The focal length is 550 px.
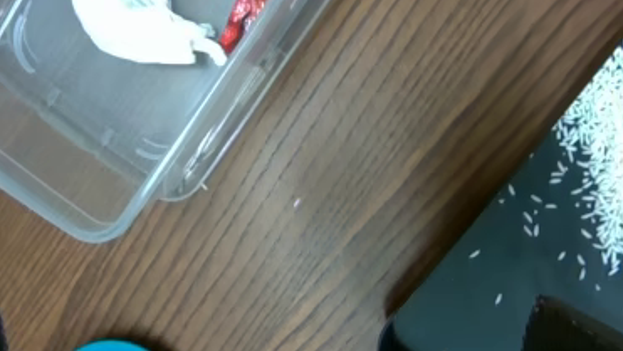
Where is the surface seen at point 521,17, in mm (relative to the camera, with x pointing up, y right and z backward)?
(90, 119, -315)

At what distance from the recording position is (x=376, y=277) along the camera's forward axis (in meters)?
0.338

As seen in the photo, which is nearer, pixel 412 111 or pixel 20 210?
pixel 412 111

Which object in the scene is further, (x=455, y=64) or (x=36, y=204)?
(x=455, y=64)

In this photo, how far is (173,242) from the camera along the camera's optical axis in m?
0.347

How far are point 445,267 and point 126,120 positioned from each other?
214 millimetres

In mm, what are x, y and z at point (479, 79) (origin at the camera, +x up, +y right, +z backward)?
(56, 96, -320)

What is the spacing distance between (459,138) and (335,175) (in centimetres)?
7.5

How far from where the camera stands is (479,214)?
12.92 inches

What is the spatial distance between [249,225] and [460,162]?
132mm

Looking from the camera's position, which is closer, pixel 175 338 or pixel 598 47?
pixel 598 47

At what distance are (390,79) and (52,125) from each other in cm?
21.6

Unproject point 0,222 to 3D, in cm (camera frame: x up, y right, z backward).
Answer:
(-3.3, -21.2, -35.8)

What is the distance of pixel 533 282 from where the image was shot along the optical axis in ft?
1.074

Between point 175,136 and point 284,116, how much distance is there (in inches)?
2.74

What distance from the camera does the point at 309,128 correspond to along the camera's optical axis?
1.088 feet

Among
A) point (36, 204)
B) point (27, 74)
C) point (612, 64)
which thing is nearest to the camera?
point (36, 204)

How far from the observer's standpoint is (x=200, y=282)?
1.143ft

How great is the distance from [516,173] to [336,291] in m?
0.125

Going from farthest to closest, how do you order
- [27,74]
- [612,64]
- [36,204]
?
[27,74], [612,64], [36,204]

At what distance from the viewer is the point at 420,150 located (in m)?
0.327

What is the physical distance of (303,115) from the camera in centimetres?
33.1

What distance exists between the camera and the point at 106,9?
0.291 meters
